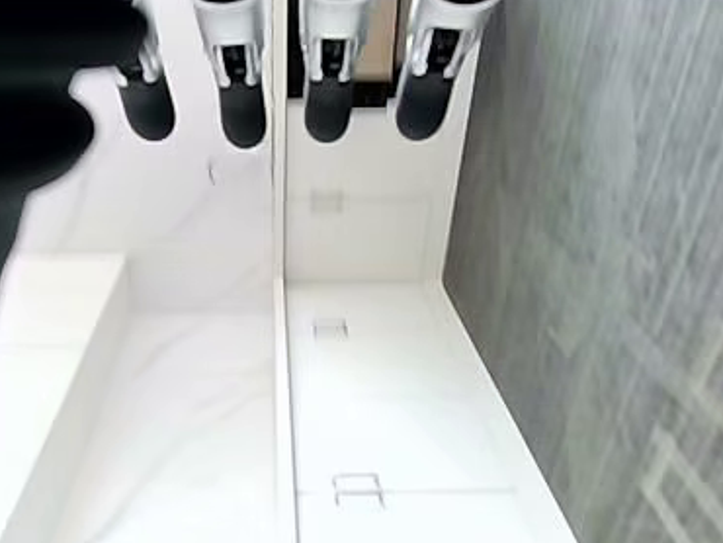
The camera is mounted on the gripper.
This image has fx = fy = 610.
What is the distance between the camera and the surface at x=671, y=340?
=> Roughly 111.4 centimetres from the viewpoint.
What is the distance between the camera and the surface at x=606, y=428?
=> Roughly 130.2 centimetres from the viewpoint.
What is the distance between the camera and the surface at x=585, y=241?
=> Roughly 135.6 centimetres from the viewpoint.
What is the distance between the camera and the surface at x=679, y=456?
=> Roughly 111.3 centimetres from the viewpoint.
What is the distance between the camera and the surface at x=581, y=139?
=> Roughly 136.0 centimetres from the viewpoint.
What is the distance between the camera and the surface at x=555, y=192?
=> Roughly 146.3 centimetres from the viewpoint.
